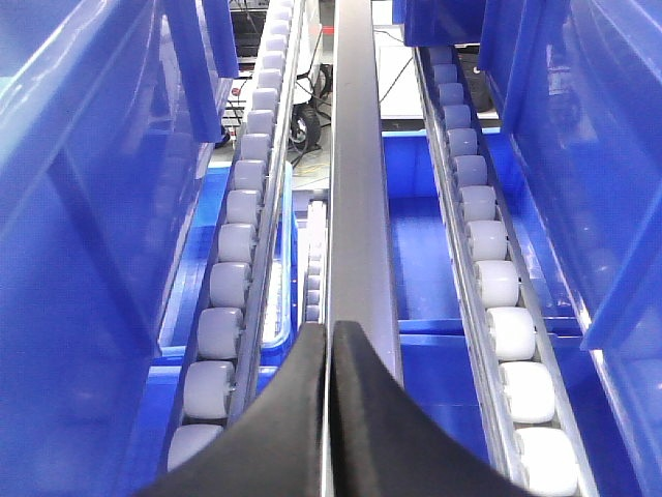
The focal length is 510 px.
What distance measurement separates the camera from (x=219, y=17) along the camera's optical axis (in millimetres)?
418

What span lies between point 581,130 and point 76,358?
26.7 centimetres

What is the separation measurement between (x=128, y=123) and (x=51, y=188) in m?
0.073

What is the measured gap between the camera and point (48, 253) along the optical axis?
182 millimetres

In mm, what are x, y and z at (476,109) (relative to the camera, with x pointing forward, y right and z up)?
(449, 126, 107)

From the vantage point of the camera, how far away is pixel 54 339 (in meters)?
0.189

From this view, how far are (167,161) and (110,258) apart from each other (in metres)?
0.093

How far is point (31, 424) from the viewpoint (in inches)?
6.97

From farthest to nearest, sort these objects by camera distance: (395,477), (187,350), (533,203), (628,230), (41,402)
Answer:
(533,203), (187,350), (628,230), (41,402), (395,477)

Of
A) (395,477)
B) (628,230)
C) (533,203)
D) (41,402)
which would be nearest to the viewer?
(395,477)

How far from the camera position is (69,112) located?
171mm

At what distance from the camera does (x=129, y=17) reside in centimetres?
22.7

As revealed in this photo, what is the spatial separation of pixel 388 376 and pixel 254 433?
27 millimetres

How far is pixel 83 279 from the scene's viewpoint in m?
0.208

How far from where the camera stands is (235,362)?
1.001ft

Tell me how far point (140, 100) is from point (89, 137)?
62mm

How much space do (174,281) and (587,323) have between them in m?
0.231

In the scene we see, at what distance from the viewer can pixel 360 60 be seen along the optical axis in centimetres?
46.0

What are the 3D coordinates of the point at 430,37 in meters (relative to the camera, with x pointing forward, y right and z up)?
(0.497, 0.096, 0.187)

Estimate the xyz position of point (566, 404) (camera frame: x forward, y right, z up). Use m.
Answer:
(0.263, 0.120, -0.088)

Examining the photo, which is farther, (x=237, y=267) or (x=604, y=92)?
(x=237, y=267)

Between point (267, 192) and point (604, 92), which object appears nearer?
point (604, 92)

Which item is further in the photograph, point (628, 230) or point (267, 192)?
point (267, 192)
